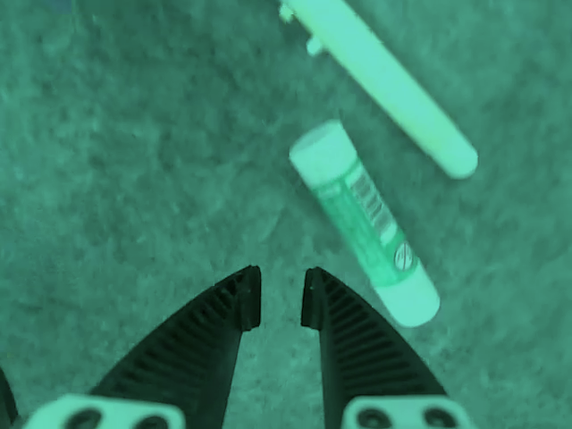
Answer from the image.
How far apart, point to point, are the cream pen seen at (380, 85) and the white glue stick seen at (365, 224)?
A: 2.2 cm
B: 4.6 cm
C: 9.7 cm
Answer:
B
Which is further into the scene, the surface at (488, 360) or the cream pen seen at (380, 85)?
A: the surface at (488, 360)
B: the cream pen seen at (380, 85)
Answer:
A
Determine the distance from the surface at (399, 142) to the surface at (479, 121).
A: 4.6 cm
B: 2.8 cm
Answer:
B
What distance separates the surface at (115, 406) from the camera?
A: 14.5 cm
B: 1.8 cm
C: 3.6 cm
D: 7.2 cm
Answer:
D
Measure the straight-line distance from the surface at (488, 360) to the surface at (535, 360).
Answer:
2.1 cm
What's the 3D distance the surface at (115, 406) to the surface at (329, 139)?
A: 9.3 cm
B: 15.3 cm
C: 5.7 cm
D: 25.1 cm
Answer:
A
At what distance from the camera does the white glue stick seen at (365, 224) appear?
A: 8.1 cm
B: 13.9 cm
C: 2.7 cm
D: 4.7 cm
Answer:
B
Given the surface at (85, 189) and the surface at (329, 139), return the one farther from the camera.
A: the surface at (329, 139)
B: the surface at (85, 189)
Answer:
B
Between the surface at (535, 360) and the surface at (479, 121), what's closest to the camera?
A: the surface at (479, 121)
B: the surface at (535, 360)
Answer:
A
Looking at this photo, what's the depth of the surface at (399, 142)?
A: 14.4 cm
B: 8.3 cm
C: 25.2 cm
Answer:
A
